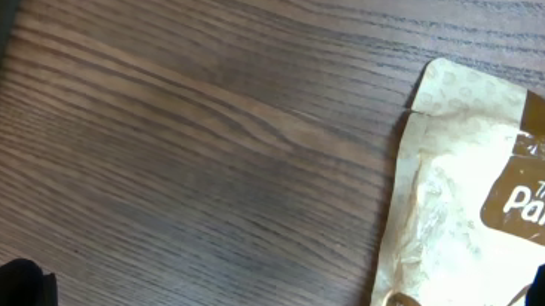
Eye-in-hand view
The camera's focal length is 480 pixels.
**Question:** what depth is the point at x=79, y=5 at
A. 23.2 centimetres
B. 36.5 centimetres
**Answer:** A. 23.2 centimetres

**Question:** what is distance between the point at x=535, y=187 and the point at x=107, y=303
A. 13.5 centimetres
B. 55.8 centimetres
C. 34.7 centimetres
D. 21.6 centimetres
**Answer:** D. 21.6 centimetres

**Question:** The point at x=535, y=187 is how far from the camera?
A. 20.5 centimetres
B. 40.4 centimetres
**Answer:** A. 20.5 centimetres

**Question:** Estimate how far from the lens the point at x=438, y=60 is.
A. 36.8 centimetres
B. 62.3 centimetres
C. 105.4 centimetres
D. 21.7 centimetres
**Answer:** D. 21.7 centimetres

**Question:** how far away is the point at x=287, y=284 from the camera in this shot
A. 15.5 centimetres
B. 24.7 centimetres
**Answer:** B. 24.7 centimetres

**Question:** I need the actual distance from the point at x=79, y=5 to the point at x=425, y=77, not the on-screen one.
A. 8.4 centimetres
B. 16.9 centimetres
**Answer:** B. 16.9 centimetres

